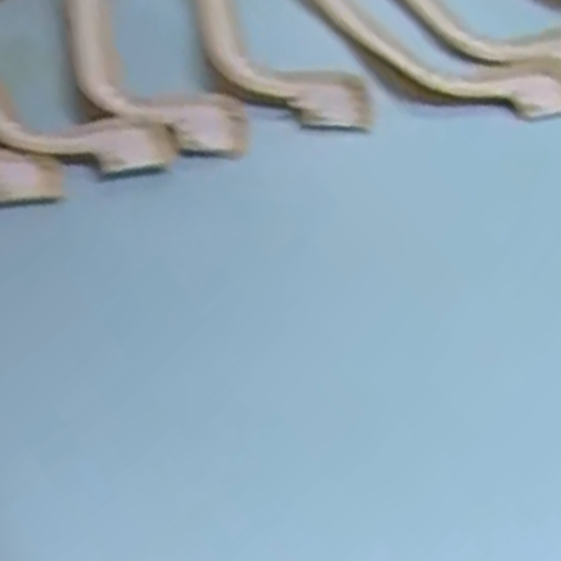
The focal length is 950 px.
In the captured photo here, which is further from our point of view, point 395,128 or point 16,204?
point 395,128

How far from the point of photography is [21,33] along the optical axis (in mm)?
596

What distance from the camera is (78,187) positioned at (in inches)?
19.82

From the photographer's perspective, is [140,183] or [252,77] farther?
[252,77]

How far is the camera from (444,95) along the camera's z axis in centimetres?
55.3

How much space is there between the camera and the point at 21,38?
0.59 meters

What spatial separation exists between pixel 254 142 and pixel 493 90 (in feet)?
0.47

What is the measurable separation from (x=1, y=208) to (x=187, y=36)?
8.00 inches

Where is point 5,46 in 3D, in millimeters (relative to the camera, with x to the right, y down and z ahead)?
(-160, -135, 571)

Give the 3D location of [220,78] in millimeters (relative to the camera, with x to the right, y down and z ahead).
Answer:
(-35, -117, 568)

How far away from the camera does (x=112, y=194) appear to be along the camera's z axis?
0.50 m

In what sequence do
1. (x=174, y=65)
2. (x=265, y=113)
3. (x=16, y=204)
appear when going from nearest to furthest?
(x=16, y=204) → (x=265, y=113) → (x=174, y=65)

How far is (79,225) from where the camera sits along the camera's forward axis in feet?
1.63

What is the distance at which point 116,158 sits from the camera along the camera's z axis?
0.52 metres

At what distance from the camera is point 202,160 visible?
0.53m

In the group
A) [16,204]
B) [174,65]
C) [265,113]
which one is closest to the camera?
[16,204]

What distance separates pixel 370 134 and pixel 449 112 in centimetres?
4.7

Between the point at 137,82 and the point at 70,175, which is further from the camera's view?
the point at 137,82

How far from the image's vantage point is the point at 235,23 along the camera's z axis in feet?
2.04

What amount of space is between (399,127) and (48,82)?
0.22 meters

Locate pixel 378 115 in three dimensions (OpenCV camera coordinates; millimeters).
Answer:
(55, -92, 549)

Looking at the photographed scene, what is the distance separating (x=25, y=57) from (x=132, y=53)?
6.4 cm

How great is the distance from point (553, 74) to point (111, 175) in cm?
26.4
